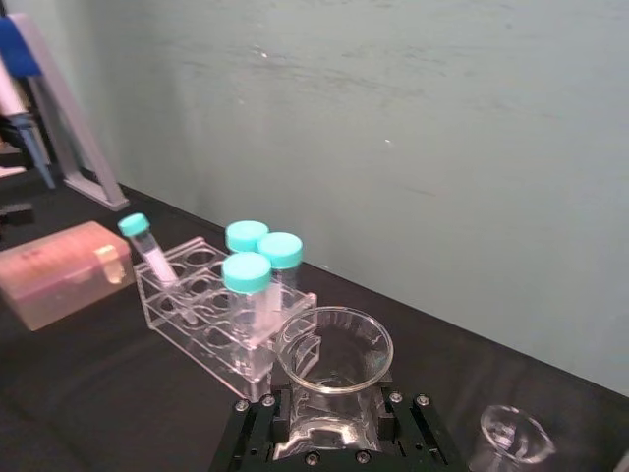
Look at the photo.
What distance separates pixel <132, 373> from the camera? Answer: Estimated at 33.7 centimetres.
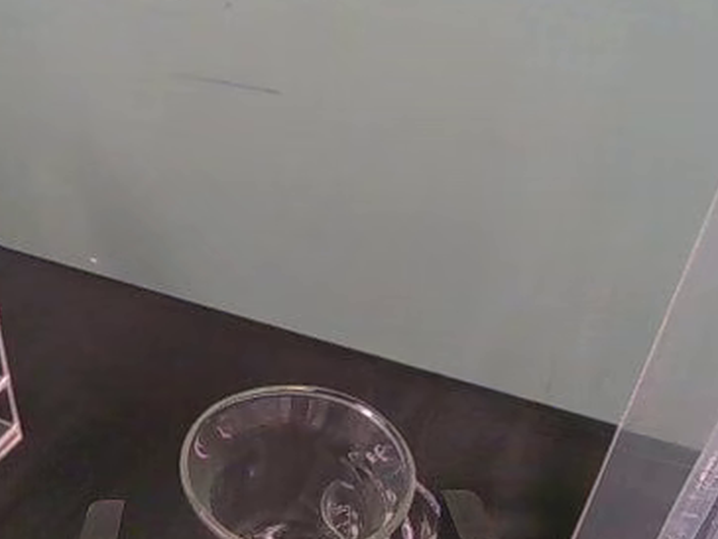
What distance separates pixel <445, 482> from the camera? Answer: Estimated at 34.1 centimetres.
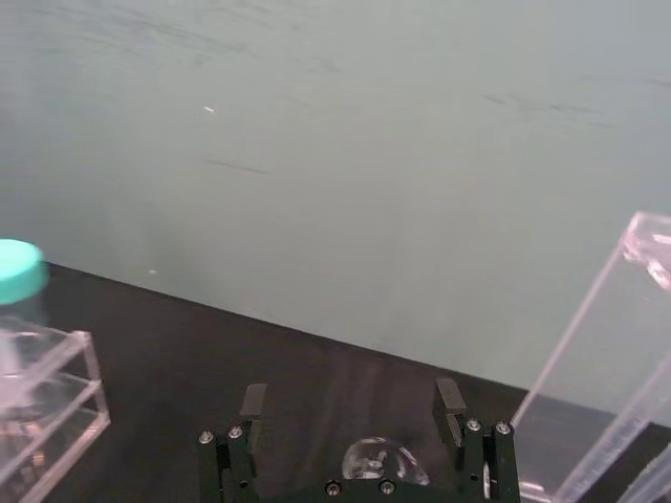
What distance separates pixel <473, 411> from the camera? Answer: Estimated at 29.5 centimetres.
